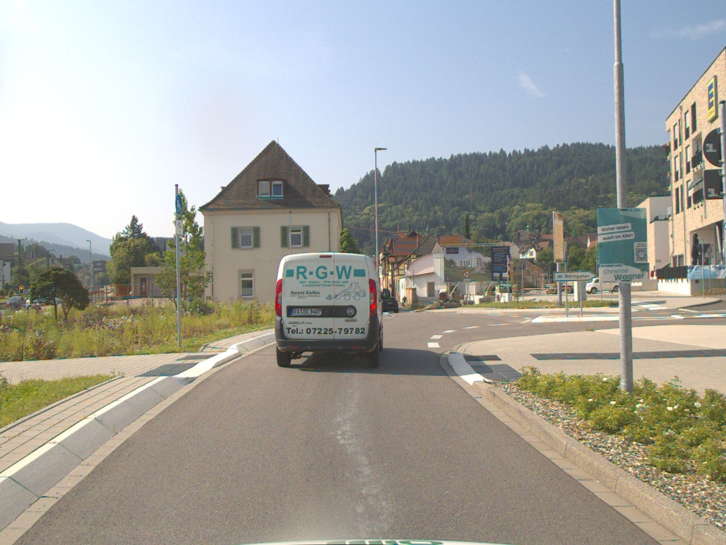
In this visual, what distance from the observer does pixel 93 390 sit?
859cm

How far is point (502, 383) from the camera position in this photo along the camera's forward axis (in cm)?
1012

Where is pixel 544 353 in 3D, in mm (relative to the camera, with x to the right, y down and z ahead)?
(3294, 1400, 13391)

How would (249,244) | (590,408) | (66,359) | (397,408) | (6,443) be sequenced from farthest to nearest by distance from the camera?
(249,244) → (66,359) → (397,408) → (590,408) → (6,443)

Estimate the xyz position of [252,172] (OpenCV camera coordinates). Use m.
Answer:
(-9.75, -8.37, 64.20)

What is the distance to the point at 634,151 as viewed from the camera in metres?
8.35

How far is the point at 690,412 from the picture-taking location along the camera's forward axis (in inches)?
298

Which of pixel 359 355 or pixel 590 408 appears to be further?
pixel 359 355

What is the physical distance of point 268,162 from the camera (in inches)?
2552

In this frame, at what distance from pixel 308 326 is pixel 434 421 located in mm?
4305

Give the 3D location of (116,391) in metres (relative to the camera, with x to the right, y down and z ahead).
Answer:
(-2.92, 1.34, 8.62)

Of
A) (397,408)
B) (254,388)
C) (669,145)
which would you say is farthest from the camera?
(669,145)

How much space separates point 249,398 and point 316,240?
53.3 meters

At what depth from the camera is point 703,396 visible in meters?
8.44

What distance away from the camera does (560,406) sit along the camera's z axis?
816cm

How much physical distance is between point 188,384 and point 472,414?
13.8 feet

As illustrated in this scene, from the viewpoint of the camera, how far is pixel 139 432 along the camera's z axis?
7079 mm

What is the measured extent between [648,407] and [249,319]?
68.7ft

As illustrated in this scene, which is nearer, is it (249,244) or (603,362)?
(603,362)

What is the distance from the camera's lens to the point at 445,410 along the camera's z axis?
832cm

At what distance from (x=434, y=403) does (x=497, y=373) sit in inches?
108

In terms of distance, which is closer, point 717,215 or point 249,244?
point 717,215

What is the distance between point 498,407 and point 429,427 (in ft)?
4.79
